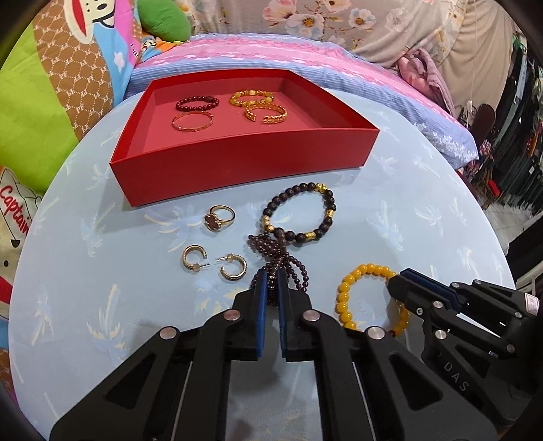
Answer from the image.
From where the picture was taken, the red box seen at <244, 159> is about 15.6 cm away.
Depth-wise, the surface at <380, 90> exceeds the surface at <326, 153> by 25.6 cm.
The light blue table seen at <425, 216> has a depth from the camera of 18.8 cm.
The camera sees the surface at <292, 45> at a depth of 72.5 cm.
